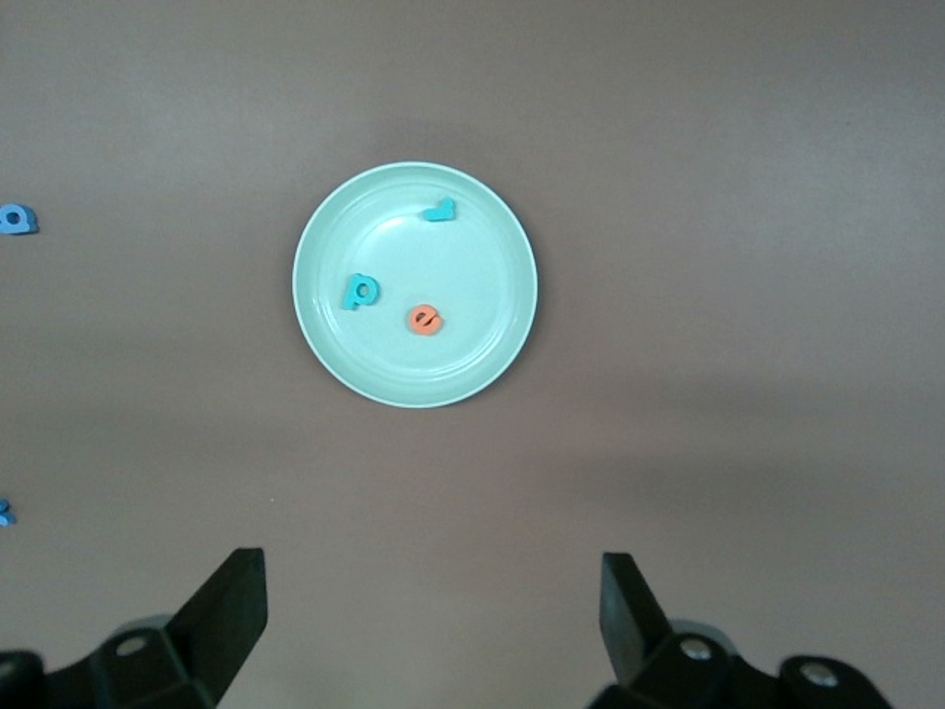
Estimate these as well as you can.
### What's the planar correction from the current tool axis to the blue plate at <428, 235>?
2.5 cm to the left / 12.3 cm up.

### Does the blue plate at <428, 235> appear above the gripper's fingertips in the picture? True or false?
True.

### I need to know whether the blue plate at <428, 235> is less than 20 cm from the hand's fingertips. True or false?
False.

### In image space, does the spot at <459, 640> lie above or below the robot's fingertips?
Below.

